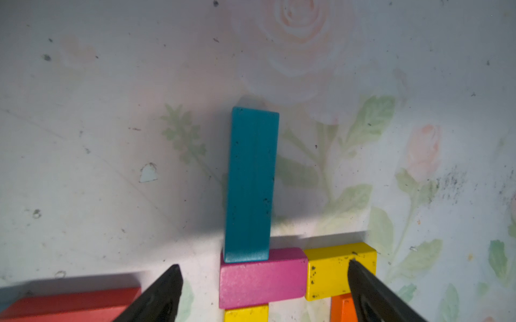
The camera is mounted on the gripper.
**Question:** How far does the arm still need to advance before the fingertips are even with the teal block at <251, 181>?
**Answer:** About 3.4 cm, forward only.

**Question:** how much to move the arm left or right and up or down so it lines up with the magenta block at <262, 278>
**Answer:** The offset is 0.2 cm right and 2.9 cm down.

**Question:** Camera frame question: should the TCP go up or down to point at the teal block at <251, 181>?
**Answer:** Up, toward the teal block at <251, 181>.

